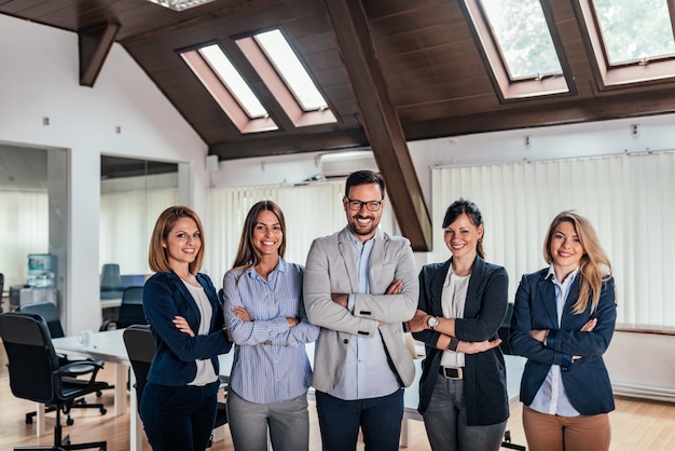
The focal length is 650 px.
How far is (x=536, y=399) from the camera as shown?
2547 millimetres

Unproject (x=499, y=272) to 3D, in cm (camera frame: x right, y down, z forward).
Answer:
(63, 18, 254)

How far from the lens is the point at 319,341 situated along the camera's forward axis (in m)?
2.55

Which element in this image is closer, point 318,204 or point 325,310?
point 325,310

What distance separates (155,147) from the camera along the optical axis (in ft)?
26.7

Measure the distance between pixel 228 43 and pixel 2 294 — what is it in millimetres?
3477

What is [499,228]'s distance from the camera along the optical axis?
6.43 metres

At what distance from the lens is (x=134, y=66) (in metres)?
7.88

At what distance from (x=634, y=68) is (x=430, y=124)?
2044mm

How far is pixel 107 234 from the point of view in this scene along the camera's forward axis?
7594mm

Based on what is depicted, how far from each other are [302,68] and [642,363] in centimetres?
454

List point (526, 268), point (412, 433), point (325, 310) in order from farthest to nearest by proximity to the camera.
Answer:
point (526, 268)
point (412, 433)
point (325, 310)

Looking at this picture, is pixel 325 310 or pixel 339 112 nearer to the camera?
pixel 325 310

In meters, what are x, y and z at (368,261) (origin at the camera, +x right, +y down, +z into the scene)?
(0.12, 0.14, 2.55)

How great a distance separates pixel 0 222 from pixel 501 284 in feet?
19.0

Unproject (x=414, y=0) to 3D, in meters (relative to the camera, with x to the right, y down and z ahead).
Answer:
(0.67, -1.95, 5.68)

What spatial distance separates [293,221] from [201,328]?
5424 millimetres

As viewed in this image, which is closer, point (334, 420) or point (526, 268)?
point (334, 420)

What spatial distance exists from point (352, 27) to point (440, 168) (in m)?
1.86

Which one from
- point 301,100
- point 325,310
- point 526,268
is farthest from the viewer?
point 301,100

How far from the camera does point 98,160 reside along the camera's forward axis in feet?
24.4

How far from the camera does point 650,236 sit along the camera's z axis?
565cm

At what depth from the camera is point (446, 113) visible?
6.77m
